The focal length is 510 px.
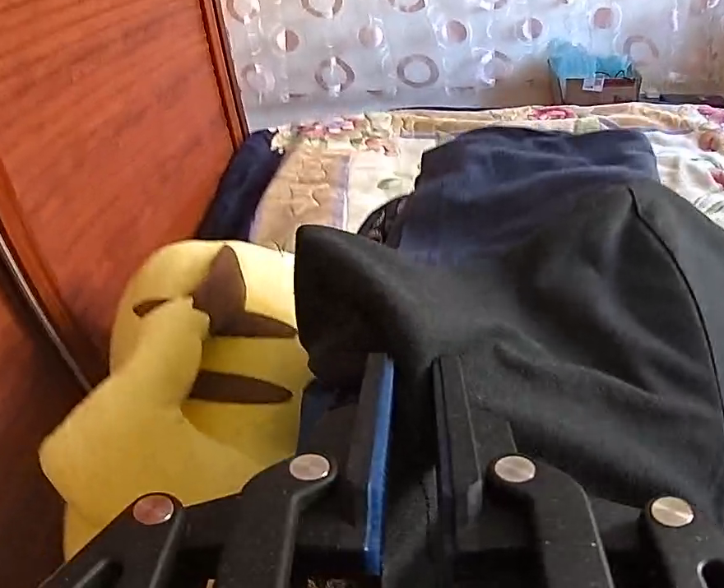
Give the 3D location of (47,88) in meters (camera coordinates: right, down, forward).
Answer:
(-0.373, -0.225, 0.474)

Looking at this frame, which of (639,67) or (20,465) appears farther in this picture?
(639,67)

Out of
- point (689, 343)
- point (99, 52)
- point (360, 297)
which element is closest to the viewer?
point (360, 297)

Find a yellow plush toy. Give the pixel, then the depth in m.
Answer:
[178,377], 0.342 m

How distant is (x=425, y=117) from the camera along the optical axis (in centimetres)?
121.2

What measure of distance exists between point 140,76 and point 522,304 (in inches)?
27.87

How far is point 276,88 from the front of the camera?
1847mm

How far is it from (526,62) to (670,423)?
1879mm

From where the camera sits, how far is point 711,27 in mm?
1445

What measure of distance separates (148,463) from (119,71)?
1.867 ft

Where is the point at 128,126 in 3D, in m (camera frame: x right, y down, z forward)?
(-0.343, -0.233, 0.655)

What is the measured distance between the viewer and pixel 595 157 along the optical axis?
0.265 meters

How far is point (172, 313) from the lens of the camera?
36.1 cm

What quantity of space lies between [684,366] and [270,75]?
1926 millimetres

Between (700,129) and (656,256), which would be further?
(700,129)

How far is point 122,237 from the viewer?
0.644 m

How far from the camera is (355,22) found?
65.64 inches

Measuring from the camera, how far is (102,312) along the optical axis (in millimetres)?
594

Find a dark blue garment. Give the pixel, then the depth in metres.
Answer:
(526, 172), 0.266 metres
